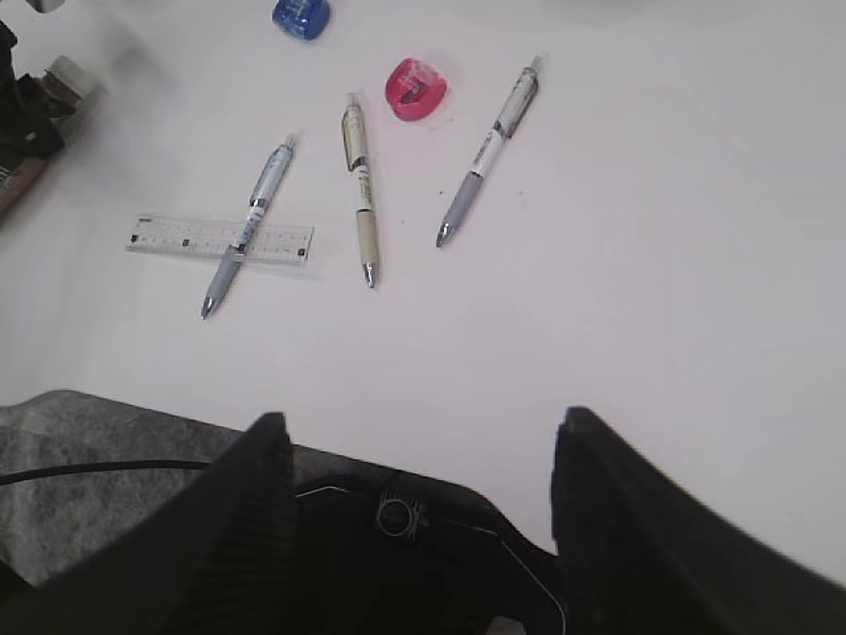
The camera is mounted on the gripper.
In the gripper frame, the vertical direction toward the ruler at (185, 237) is down.
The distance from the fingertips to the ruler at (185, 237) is 413 millimetres.
